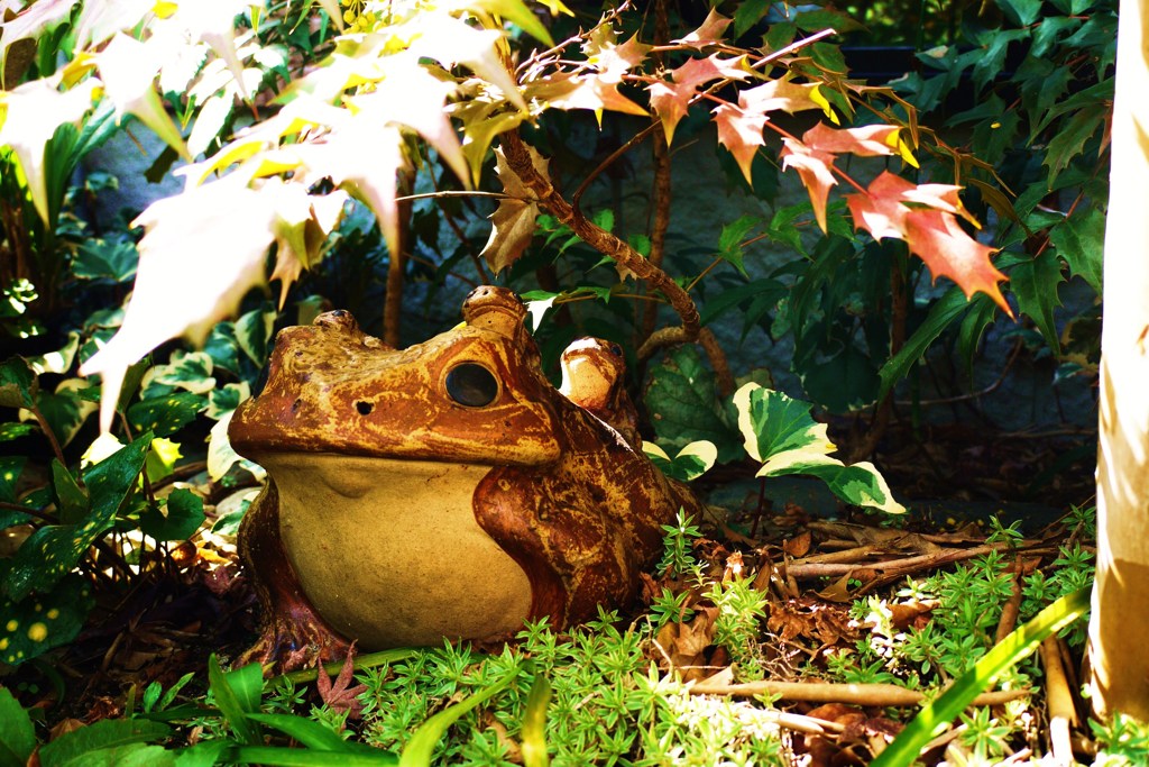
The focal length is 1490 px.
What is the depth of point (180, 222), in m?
0.62
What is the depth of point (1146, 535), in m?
0.74
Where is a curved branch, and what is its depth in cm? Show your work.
Location: (607, 247)
Endpoints: (501, 139), (695, 339)
Size in the image = √((695 - 501)² + (339 - 139)²) = 279 px
True size ≈ 17.7 cm
Distance = focal length · true size / size in the image = 1490 · 17.7 / 279 = 94.5 cm
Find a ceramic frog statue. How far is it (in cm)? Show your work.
Location: (439, 490)
Endpoints: (253, 504), (680, 486)
Size in the image = √((680 - 253)² + (504 - 486)²) = 427 px
True size ≈ 25.8 cm
Distance = focal length · true size / size in the image = 1490 · 25.8 / 427 = 90.0 cm
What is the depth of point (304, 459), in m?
0.86
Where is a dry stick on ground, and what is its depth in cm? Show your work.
Location: (843, 693)
Endpoints: (688, 688), (1026, 696)
Size in the image = √((1026 - 688)² + (696 - 688)²) = 338 px
True size ≈ 18.8 cm
Distance = focal length · true size / size in the image = 1490 · 18.8 / 338 = 82.9 cm
